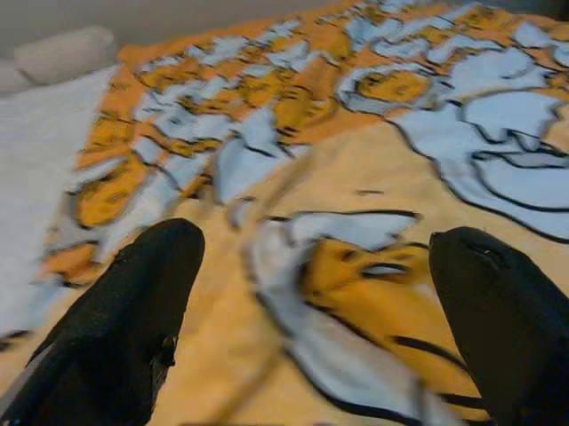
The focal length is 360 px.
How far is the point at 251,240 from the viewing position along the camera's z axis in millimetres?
316

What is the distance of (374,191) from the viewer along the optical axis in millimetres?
344

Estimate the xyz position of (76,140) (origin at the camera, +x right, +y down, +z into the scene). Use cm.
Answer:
(-38.8, -13.5, 66.1)

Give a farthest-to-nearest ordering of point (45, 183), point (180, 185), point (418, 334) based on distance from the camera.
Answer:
point (45, 183)
point (180, 185)
point (418, 334)

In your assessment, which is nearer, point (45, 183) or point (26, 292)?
point (26, 292)

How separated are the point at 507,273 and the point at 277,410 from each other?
184 mm

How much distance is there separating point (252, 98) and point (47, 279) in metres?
0.42

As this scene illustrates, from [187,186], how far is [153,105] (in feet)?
1.26

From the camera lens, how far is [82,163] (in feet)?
1.85

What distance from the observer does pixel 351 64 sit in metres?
0.68

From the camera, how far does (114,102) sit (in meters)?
0.77

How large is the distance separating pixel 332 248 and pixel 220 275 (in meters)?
0.10

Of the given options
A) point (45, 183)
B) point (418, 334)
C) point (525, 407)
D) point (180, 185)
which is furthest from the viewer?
point (45, 183)

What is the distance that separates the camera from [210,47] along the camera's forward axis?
961 millimetres

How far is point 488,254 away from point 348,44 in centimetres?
75.4

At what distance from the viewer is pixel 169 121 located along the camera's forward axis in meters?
0.60

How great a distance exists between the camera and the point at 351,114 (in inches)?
20.53

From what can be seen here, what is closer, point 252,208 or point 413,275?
point 413,275

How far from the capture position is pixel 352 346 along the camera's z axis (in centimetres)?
23.4

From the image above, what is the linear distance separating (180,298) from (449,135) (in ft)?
1.25

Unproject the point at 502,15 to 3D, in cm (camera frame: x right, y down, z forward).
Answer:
(44.1, -41.3, 75.1)

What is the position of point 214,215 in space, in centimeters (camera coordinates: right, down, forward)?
(-7.5, 0.1, 36.8)

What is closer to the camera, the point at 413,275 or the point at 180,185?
the point at 413,275
